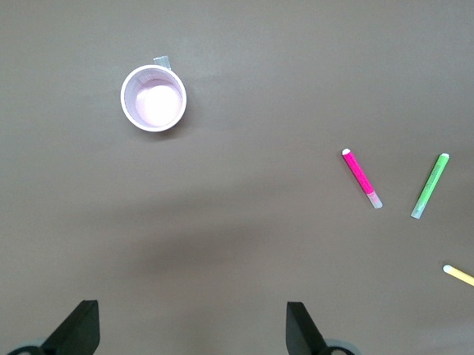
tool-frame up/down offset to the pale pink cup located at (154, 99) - up 17.8 centimeters
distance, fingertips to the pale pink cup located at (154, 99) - 42.7 centimeters
